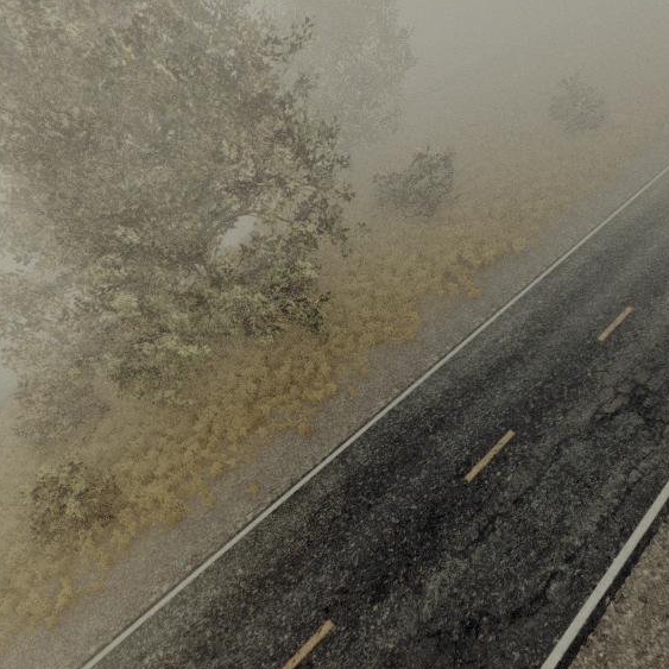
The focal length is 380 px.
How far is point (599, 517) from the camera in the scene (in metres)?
9.49

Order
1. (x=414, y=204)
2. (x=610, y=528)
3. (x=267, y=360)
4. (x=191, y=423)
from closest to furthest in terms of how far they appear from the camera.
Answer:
1. (x=610, y=528)
2. (x=191, y=423)
3. (x=267, y=360)
4. (x=414, y=204)

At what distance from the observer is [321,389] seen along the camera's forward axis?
49.9 feet

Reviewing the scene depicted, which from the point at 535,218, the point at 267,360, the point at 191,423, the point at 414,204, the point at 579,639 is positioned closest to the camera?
the point at 579,639

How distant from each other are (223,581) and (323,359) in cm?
866

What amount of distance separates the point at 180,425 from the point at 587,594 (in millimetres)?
13772

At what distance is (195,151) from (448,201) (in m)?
17.1

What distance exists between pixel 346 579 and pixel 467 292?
512 inches

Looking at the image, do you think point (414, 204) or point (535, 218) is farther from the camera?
point (414, 204)

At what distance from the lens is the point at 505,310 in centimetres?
1604

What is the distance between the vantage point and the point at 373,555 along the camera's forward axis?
9.90 m

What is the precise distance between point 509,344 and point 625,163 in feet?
56.5

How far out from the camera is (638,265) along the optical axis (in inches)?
634

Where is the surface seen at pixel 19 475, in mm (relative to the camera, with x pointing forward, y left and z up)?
(15698, 13324, -6013)

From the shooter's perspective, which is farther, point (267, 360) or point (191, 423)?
point (267, 360)

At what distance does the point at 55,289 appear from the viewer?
53.8 ft

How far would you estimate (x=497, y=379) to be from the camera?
1335 cm

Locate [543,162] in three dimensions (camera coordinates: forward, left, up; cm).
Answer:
(2645, -1416, 1159)

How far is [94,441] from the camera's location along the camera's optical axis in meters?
15.8

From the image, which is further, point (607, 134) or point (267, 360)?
point (607, 134)

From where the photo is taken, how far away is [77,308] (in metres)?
12.8
